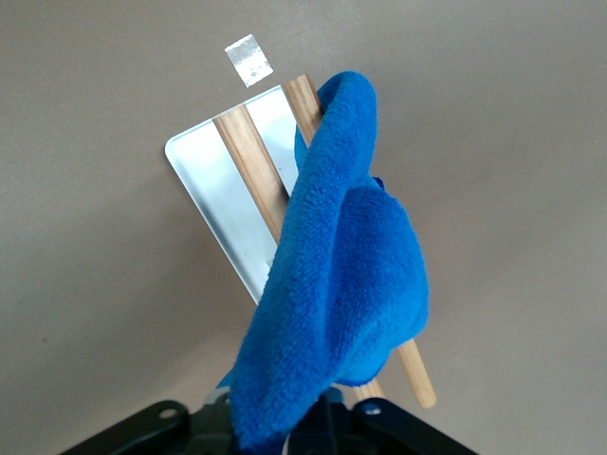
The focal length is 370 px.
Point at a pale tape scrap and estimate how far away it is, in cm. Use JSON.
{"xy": [248, 59], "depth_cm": 26.8}
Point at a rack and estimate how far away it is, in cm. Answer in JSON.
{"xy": [214, 185], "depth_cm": 27.7}
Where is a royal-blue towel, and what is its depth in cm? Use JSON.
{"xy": [341, 274], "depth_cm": 13.0}
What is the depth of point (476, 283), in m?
0.387
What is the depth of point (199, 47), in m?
0.256
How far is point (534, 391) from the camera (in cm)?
45.6
